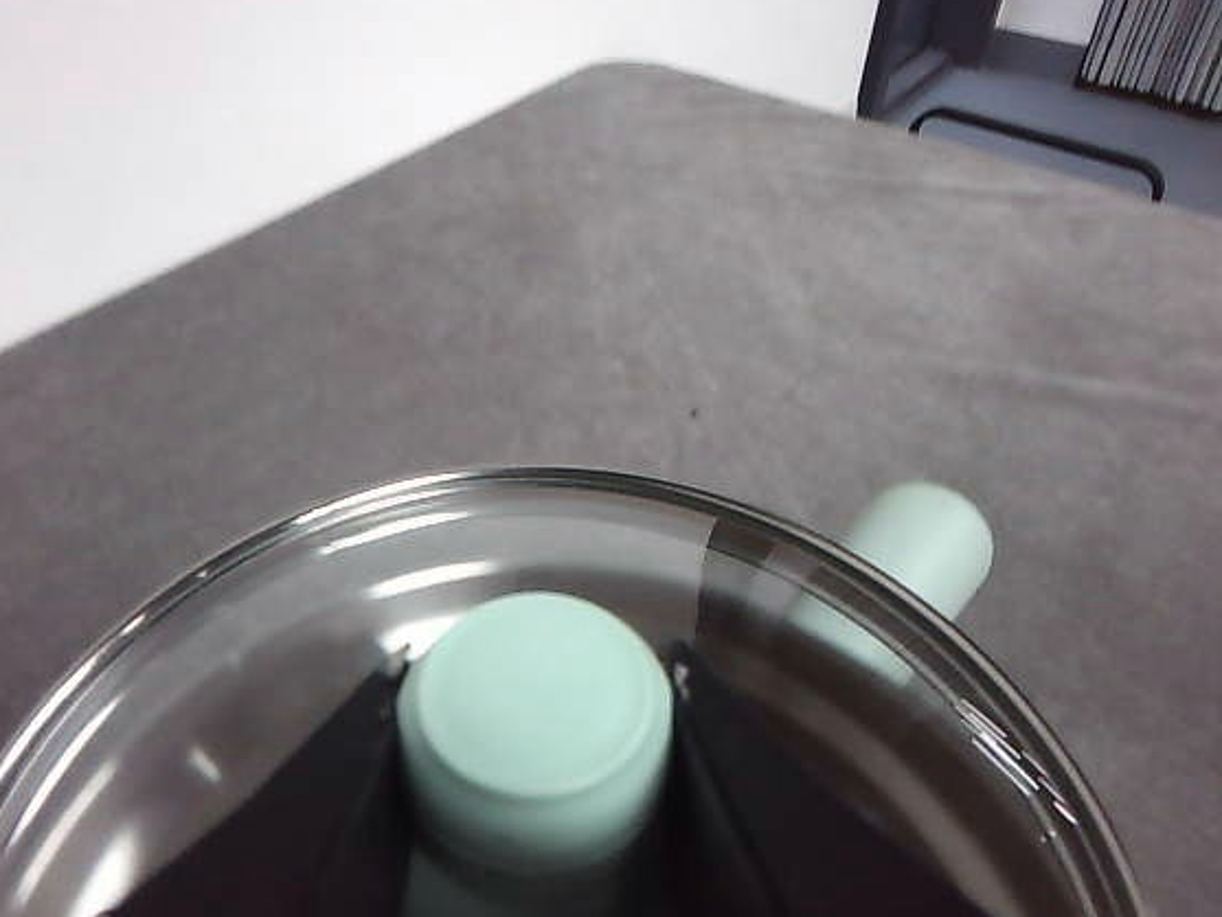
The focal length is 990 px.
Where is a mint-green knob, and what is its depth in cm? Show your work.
Position in the image: (536, 707)
Opposite edges: (535, 593), (535, 872)
Apparent span = 872 - 593 = 279 px
Physical span ≈ 3.1 cm
Depth = focal length · physical span / apparent span = 990 · 3.1 / 279 = 11.0 cm
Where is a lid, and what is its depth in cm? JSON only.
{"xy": [200, 694], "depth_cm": 16.6}
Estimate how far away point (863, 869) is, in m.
0.075
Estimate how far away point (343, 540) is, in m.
0.183
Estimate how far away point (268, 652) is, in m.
0.173
